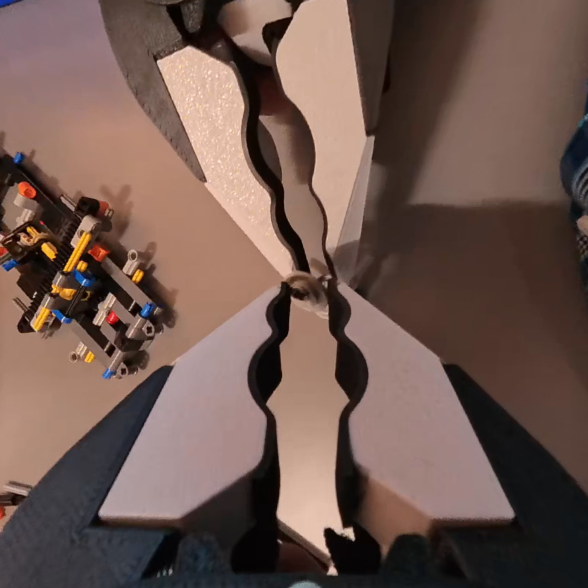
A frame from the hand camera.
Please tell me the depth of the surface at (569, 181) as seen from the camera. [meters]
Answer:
0.138 m
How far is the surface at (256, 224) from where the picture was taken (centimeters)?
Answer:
16.1 cm
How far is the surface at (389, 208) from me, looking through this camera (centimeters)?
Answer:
20.7 cm
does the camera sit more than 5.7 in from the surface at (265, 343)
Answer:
No
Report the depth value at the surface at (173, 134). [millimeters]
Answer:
152 mm
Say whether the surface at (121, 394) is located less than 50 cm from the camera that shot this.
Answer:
Yes
